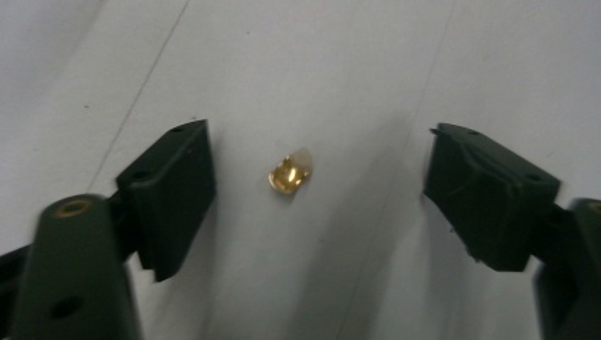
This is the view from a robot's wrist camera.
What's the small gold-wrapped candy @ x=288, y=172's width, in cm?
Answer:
1.0 centimeters
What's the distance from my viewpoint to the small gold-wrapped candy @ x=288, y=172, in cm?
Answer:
9.8 centimeters
